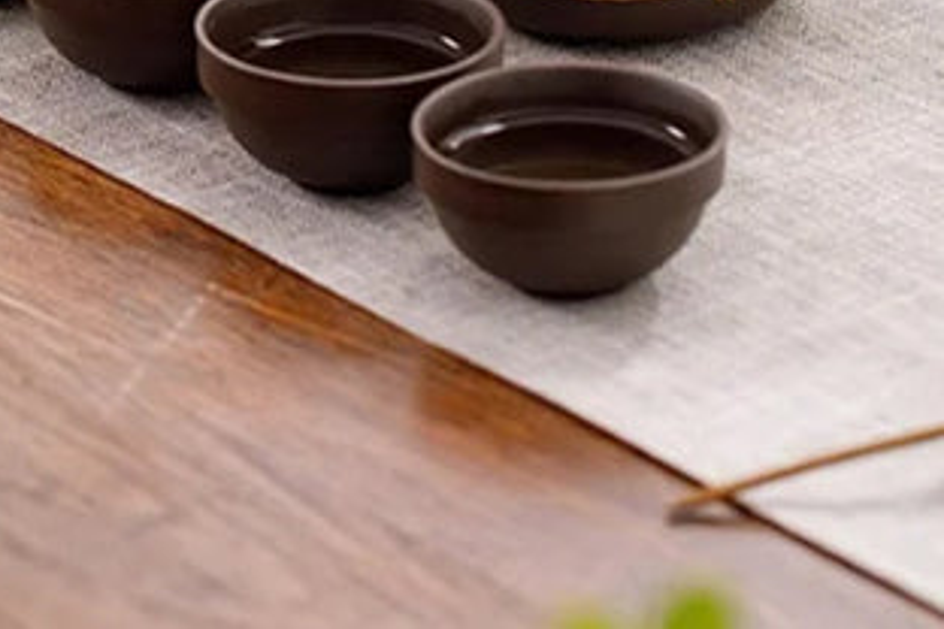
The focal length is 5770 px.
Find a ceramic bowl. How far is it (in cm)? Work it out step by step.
Location: (570, 170)
Edges: (419, 173), (724, 170)
Size in the image = sqrt((724 - 419)^2 + (173 - 170)^2) = 305 px
Real size: about 6.0 cm
Distance from the camera = focal length * real size / size in the image = 5770 * 6.0 / 305 = 113.5 cm
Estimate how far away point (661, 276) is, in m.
1.147
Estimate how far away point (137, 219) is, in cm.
117.7
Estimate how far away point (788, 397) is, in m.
1.103
